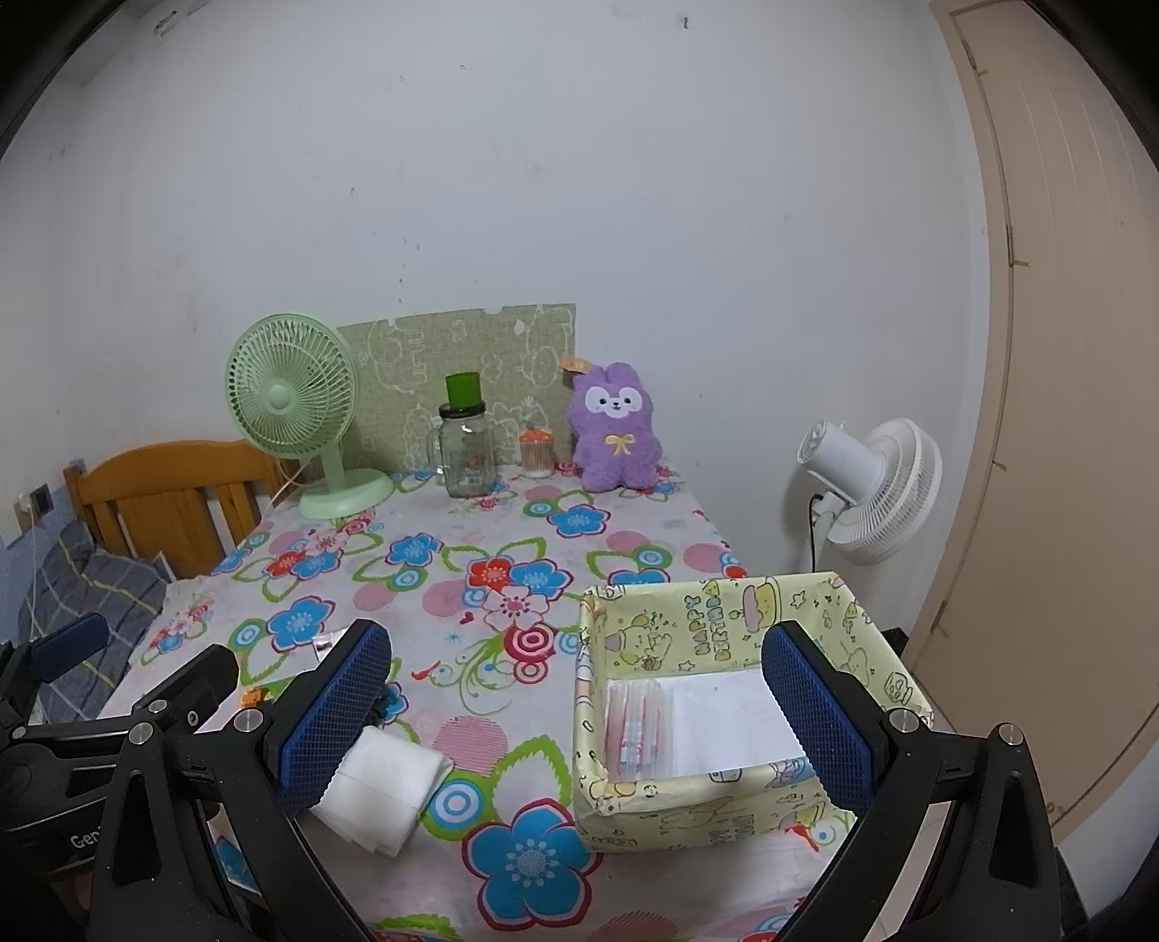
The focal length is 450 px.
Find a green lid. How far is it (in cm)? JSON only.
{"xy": [464, 393], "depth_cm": 61.9}
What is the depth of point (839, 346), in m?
0.753
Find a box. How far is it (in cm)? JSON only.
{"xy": [653, 629], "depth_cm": 30.1}
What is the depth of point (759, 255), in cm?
67.8
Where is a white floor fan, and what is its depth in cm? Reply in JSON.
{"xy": [883, 482], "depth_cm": 64.2}
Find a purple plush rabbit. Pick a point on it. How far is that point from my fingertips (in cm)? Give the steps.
Where the fingertips would meet: at (579, 619), depth ≈ 12.9 cm
Purple plush rabbit: at (609, 414), depth ≈ 67.1 cm
Ahead = object depth - fingertip depth = 67.1 - 12.9 = 54.2 cm
Right of the fingertips ≈ 5.0 cm
Down from the fingertips ≈ -16.2 cm
Total distance = √(ahead² + right² + down²) = √(54.2² + 5.0² + (-16.2)²) = 56.8 cm
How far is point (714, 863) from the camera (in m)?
0.188
